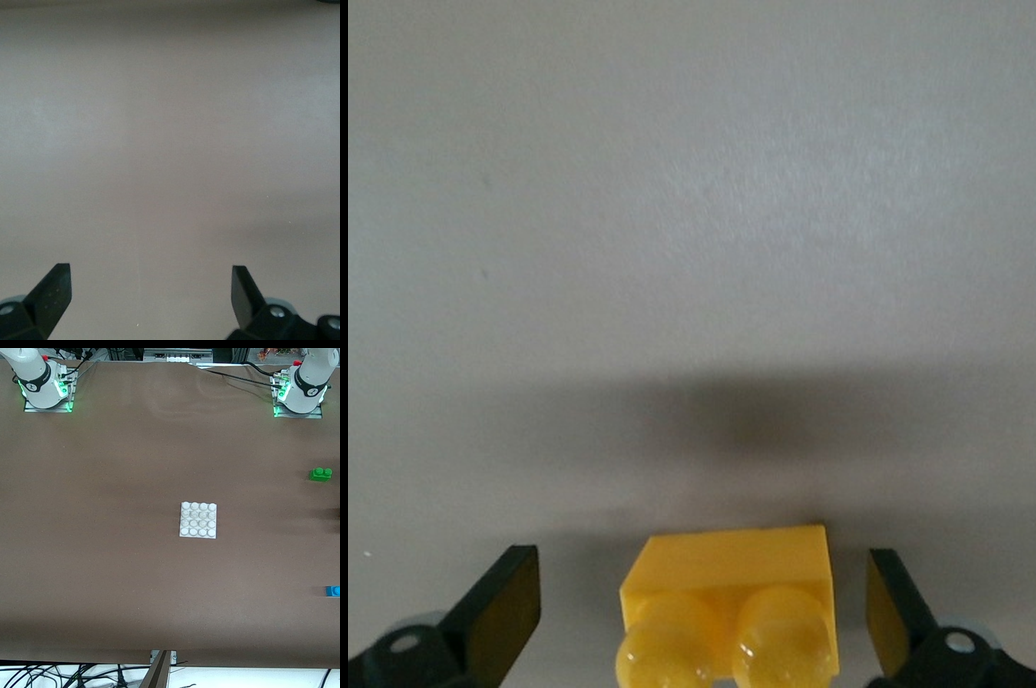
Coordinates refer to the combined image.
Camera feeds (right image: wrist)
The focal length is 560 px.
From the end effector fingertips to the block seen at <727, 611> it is 0.7 in.
